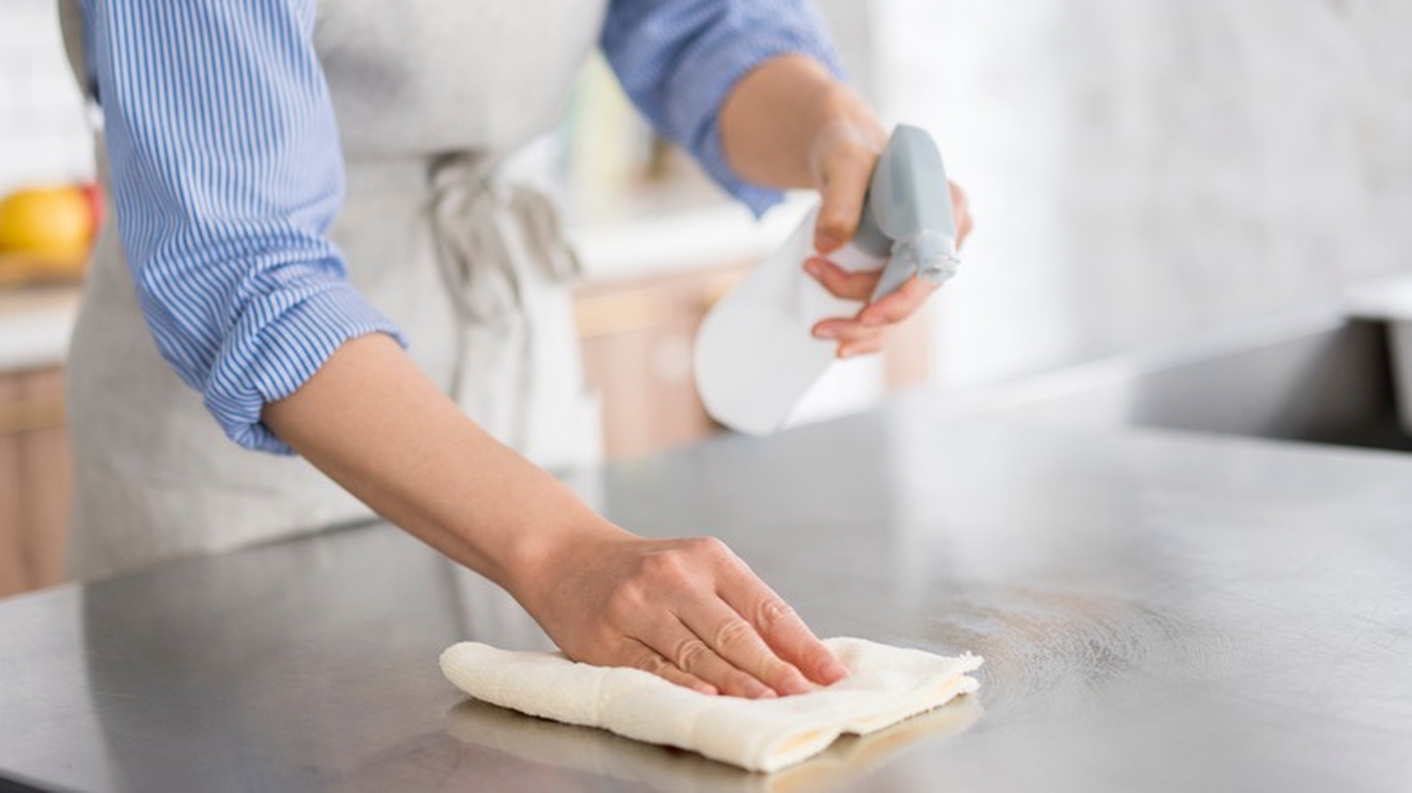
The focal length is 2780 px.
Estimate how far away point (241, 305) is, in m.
1.562
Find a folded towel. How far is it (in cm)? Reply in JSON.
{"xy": [717, 716], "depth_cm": 136.6}
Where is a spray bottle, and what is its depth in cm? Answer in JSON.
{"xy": [793, 301], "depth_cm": 181.6}
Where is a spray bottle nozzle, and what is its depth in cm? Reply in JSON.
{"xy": [909, 212], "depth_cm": 165.5}
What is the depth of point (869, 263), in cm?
179.5
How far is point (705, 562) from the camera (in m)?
1.462
